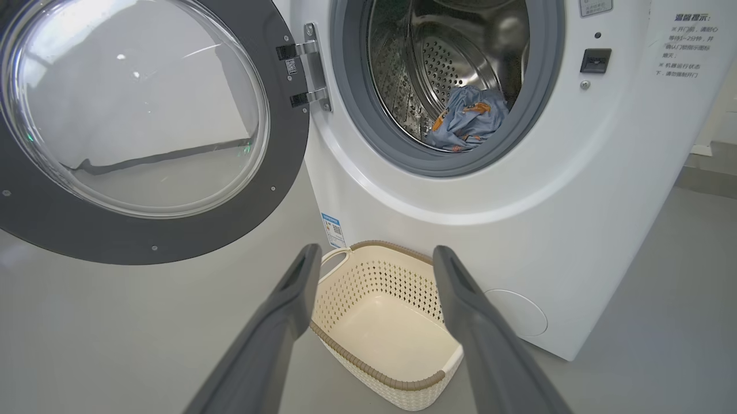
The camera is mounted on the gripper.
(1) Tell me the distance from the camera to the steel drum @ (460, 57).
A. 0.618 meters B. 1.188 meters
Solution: A
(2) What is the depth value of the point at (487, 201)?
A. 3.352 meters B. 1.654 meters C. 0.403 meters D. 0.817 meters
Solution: C
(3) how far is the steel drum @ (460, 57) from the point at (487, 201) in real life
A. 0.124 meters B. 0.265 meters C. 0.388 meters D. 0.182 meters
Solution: C
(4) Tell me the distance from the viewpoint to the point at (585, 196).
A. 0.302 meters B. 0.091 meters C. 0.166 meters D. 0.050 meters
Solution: A
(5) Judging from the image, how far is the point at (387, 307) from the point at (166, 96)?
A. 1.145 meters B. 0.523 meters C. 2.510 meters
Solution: B
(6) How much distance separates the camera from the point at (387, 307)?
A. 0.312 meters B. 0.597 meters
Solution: B
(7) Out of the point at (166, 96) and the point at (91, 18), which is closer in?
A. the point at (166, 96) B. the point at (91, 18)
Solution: B
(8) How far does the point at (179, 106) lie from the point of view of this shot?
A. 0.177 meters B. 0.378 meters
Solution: B
